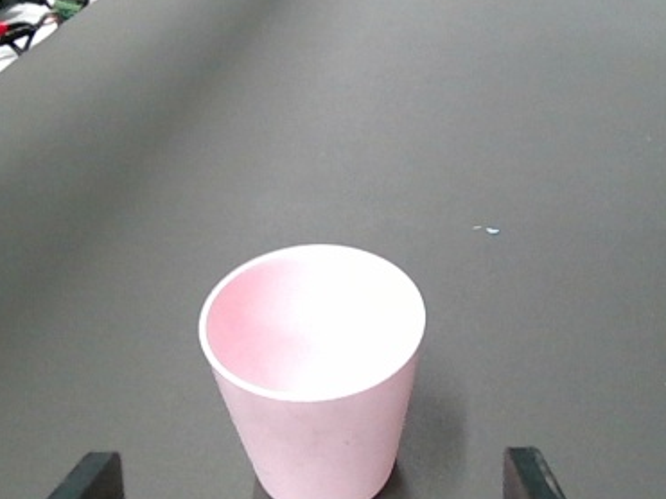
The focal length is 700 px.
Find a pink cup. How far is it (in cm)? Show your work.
Location: (313, 327)
Edge pixels: (281, 249), (381, 488)
Size in pixels = sqrt((381 - 281)^2 + (488 - 249)^2) = 259 px
True size ≈ 9.8 cm
Distance from the camera = focal length * true size / size in pixels = 700 * 9.8 / 259 = 26.5 cm
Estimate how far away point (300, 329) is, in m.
0.281
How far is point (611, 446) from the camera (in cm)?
28.6
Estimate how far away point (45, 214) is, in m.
0.431
